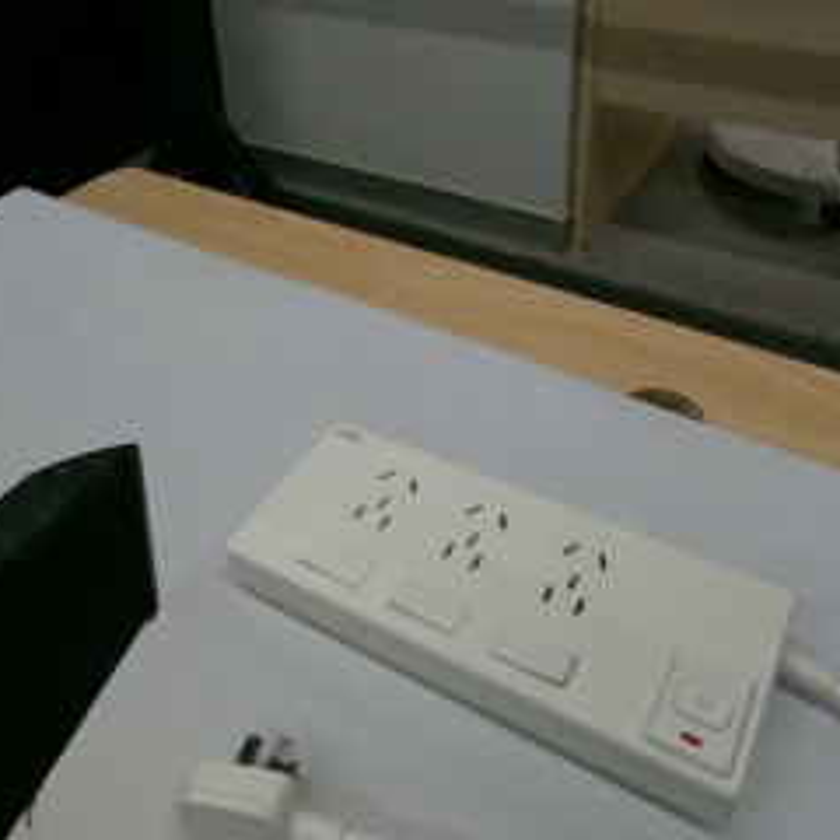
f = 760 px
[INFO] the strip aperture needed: 0.088 meters
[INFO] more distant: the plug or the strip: the strip
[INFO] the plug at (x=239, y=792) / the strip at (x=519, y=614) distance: 0.113 meters
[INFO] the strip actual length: 0.211 meters
